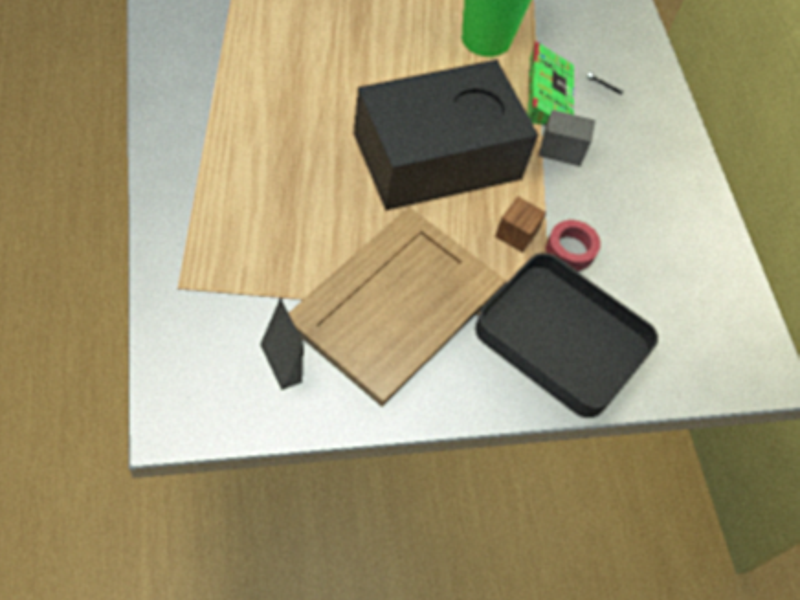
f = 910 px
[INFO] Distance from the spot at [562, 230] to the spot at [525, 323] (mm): 106
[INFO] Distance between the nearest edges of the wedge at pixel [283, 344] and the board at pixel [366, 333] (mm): 10
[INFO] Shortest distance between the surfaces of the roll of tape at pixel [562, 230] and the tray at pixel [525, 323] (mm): 8
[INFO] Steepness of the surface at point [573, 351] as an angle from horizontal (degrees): 0
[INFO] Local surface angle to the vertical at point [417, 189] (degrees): 0
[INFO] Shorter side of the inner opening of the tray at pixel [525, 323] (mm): 105
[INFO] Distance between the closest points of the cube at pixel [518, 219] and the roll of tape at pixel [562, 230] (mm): 12
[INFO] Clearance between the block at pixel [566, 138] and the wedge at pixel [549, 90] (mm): 14
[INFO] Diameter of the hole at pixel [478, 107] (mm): 51
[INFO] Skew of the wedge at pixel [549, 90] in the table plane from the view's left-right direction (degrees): 85
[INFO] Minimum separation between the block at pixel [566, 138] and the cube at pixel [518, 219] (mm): 86
